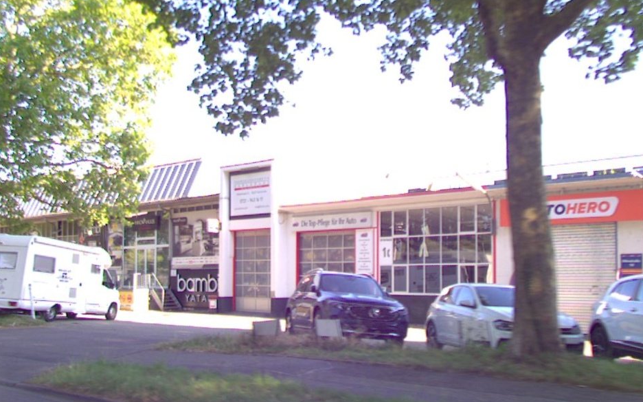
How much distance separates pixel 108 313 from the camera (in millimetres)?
26759

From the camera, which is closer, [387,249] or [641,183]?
[641,183]

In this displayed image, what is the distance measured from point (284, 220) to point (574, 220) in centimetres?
1388

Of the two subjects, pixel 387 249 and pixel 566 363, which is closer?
pixel 566 363

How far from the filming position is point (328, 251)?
116 feet

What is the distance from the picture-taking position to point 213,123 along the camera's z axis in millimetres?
13525

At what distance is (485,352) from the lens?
368 inches

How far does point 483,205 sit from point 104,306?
51.3 feet

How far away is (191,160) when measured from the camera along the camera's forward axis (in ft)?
138

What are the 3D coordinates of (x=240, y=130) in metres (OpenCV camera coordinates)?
(-1.60, -1.32, 13.58)

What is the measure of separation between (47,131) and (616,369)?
23.0 m

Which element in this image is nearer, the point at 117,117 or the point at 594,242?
the point at 594,242

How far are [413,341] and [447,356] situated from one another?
196 centimetres

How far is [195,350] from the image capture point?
1192cm

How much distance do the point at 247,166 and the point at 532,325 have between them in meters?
26.1

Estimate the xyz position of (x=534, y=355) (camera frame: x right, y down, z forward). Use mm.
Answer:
(2797, 1970, 8895)

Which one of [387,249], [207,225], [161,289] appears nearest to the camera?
[387,249]

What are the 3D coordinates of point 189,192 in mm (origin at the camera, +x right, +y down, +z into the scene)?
(-7734, -483, 40302)

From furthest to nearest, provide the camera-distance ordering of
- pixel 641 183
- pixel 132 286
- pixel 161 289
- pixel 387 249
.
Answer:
pixel 132 286 > pixel 161 289 > pixel 387 249 > pixel 641 183

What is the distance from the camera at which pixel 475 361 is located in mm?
8995

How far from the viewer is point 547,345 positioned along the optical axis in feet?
29.8

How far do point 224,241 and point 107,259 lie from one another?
30.3ft

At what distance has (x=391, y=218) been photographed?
32.5 m
